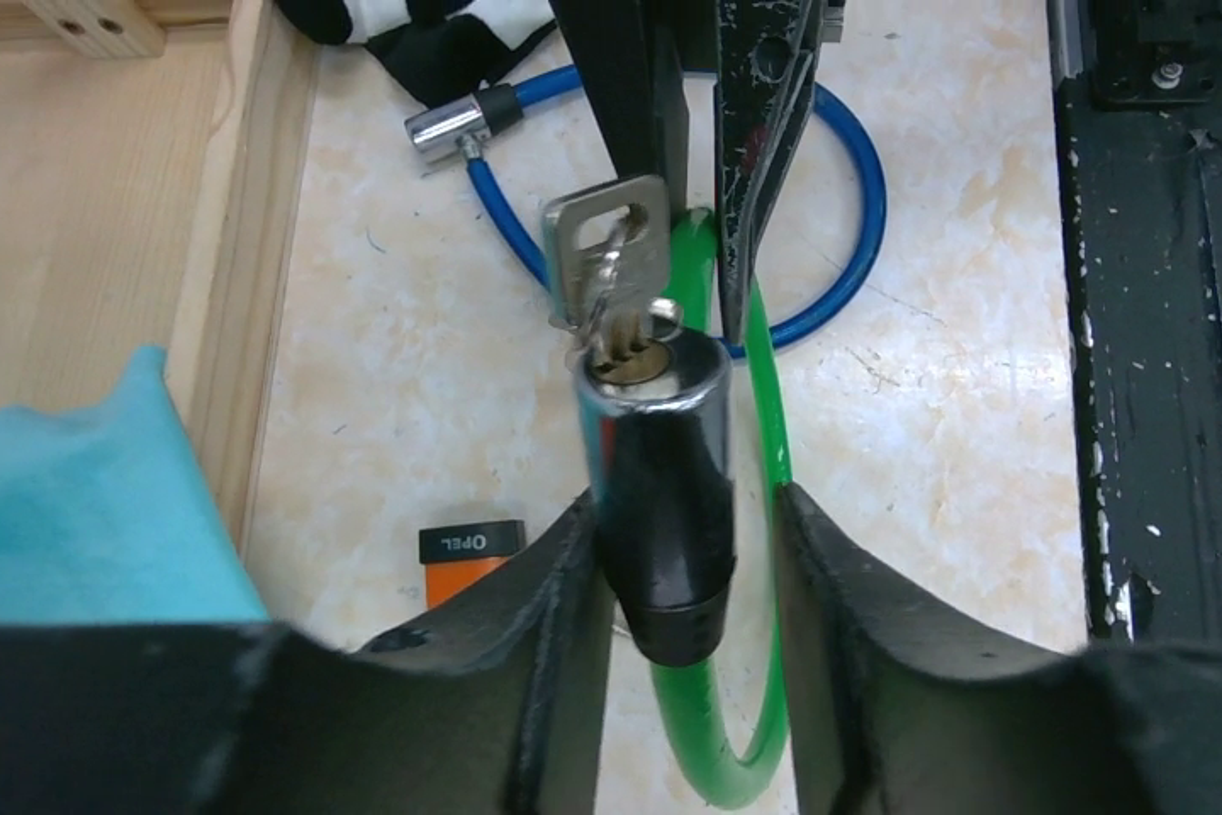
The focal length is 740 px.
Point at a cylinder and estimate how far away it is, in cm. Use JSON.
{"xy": [650, 399], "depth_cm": 10.1}
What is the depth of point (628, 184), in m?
0.11
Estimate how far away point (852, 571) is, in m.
0.10
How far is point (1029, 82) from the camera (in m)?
0.40
